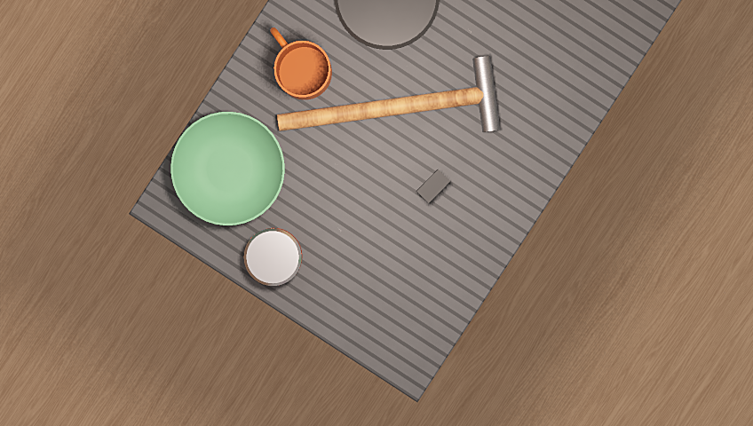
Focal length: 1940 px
spatial distance the hammer located at 408,105 to the bowl located at 227,168 - 0.9 feet
grip width for the can - 0.3 feet
the bowl span across - 0.5 feet
